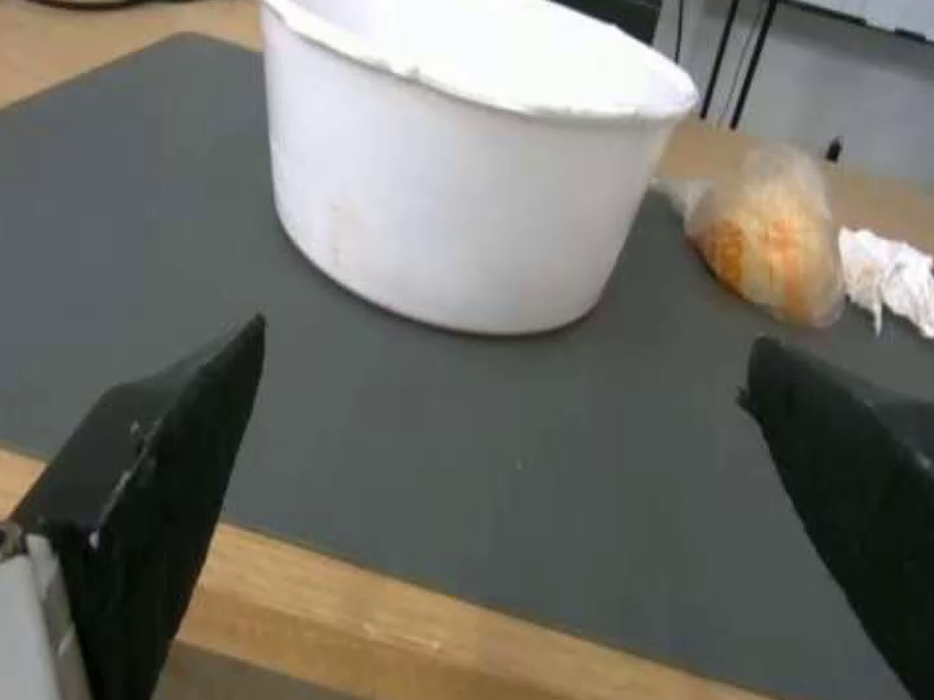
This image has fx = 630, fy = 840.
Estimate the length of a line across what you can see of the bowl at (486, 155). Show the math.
Physical size ≈ 17.4 cm
Opposite edges: (262, 47), (631, 225)
Apparent size = √((631 − 262)² + (225 − 47)²) = 410 px
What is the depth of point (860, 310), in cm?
42.0
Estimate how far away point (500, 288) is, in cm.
27.0
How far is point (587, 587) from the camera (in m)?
0.199
